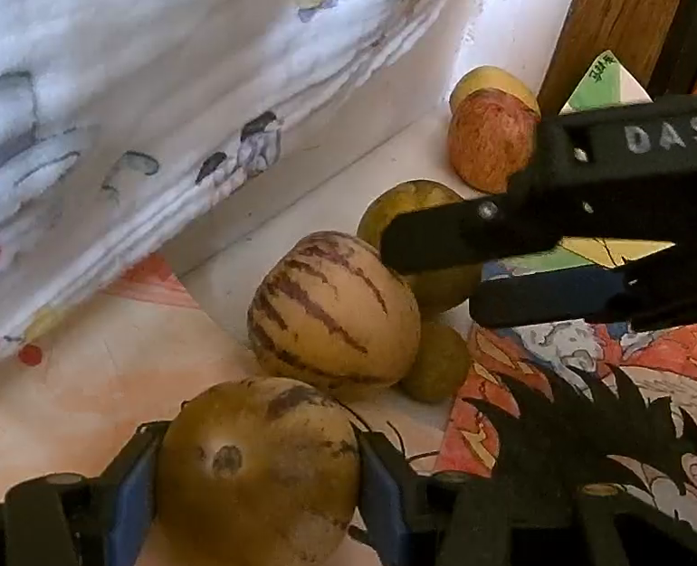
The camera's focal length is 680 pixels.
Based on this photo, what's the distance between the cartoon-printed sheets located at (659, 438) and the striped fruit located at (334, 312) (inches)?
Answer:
about 6.2 in
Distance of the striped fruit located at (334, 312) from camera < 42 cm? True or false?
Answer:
true
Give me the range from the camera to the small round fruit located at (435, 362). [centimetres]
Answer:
about 21.9 cm
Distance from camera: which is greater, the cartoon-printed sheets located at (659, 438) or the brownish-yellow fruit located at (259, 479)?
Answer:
the cartoon-printed sheets
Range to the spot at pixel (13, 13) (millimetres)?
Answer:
about 77 mm
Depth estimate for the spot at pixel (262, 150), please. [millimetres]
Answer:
about 192 mm
